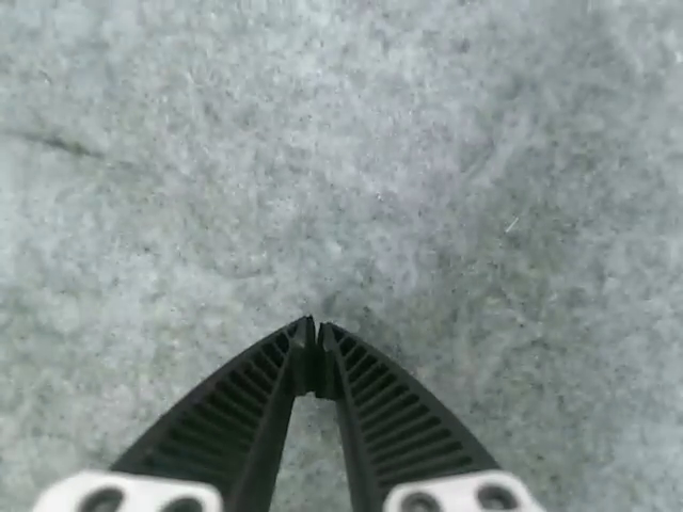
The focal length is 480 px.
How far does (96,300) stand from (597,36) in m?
0.157

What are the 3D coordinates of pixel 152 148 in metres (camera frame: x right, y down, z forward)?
(-0.051, -0.028, 0.133)

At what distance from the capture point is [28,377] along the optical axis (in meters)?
0.129

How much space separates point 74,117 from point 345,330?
0.094 metres

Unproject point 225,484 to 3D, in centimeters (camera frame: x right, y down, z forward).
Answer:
(-1.8, 3.7, 7.8)

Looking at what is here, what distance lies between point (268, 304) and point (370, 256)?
1.21 inches

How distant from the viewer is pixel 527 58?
13.8 centimetres

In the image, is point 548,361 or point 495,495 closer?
point 495,495

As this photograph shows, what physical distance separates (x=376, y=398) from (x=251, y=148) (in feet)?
0.248

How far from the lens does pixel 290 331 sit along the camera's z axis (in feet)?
0.397

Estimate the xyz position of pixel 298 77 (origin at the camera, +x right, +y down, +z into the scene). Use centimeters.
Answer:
(-1.1, -4.9, 13.6)

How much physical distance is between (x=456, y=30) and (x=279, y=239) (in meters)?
0.078

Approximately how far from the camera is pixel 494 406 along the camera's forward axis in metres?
0.131

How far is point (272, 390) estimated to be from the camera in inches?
4.00

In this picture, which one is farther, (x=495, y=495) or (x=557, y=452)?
(x=557, y=452)

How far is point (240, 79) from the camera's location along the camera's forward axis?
0.444ft

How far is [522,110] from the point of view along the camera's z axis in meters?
0.137

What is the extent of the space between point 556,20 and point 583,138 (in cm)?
3.5

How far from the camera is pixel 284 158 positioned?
134 millimetres

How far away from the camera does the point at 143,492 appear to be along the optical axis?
0.070 meters
